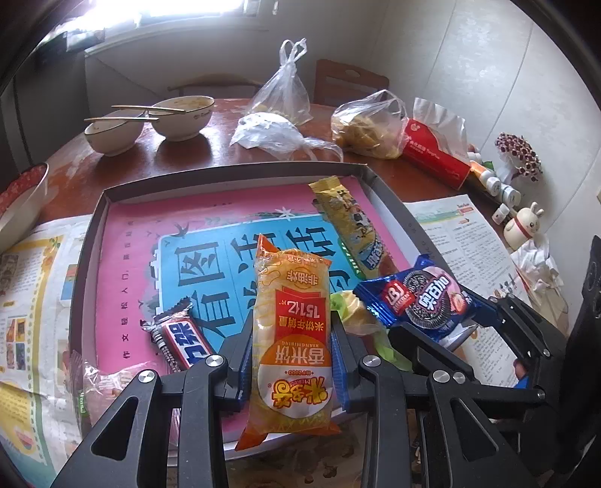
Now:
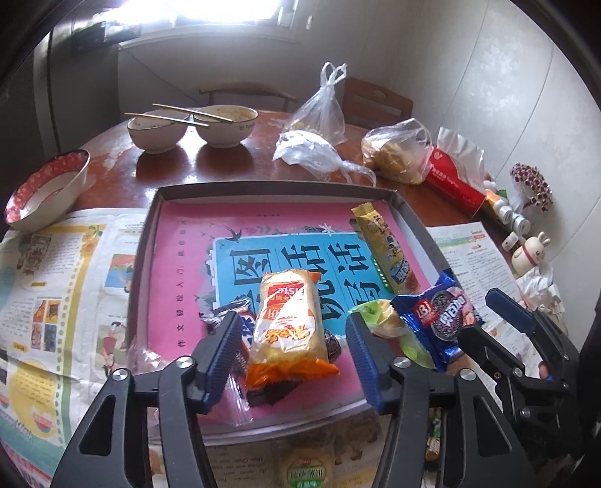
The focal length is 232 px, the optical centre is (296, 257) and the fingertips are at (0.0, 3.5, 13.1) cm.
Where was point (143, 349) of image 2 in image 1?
[85, 363]
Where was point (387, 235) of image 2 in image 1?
[355, 213]
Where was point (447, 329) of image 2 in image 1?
[429, 313]
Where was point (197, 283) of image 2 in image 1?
[141, 288]
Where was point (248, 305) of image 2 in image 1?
[189, 308]
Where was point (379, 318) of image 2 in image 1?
[344, 314]
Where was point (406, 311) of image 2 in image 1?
[374, 300]
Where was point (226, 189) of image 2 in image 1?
[173, 182]
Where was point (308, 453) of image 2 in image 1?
[264, 476]
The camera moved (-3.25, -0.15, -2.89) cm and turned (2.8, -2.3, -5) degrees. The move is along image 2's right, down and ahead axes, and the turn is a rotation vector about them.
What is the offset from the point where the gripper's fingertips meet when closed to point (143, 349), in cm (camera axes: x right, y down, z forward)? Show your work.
In image 1: (85, 363)
Lens distortion: too large to triangulate
Depth by eye ≈ 11.5 cm
Right of the camera ≈ -9.6 cm
Down from the camera ≈ 5.8 cm
From the fingertips = (right, down, depth) - fingertips = (-9.6, 5.8, 11.5) - (0.0, 3.5, 13.1) = (-9.6, 2.3, -1.6) cm
Between the fingers? no
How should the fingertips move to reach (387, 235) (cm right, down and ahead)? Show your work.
In image 1: (355, 213)
Lens distortion: too large to triangulate
Depth by eye ≈ 20.9 cm
Right of the camera ≈ 8.8 cm
Down from the camera ≈ -2.0 cm
From the fingertips = (right, down, depth) - fingertips = (8.8, -2.0, 20.9) - (0.0, 3.5, 13.1) = (8.8, -5.5, 7.8) cm
Between the fingers? no
